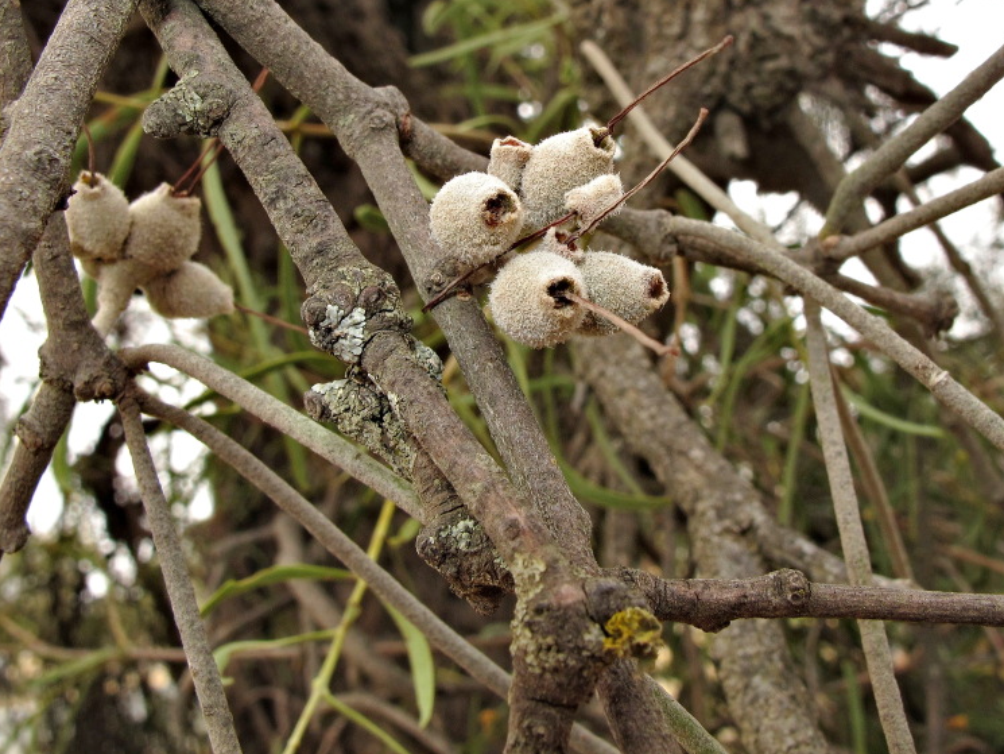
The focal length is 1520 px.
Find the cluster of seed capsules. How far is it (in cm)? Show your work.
Pixel: (557, 256)
Opposite edges: (493, 143), (612, 331)
Size in pixels = √((612 - 493)² + (331 - 143)²) = 222 px
Actual size ≈ 2.2 cm
Depth = focal length · actual size / size in pixels = 1520 · 2.2 / 222 = 15.1 cm
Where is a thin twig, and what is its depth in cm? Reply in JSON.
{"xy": [956, 401], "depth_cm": 15.7}
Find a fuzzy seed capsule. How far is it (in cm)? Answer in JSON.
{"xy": [476, 217], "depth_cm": 14.6}
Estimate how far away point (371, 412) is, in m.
0.145
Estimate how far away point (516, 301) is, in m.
0.144
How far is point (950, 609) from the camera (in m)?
0.137
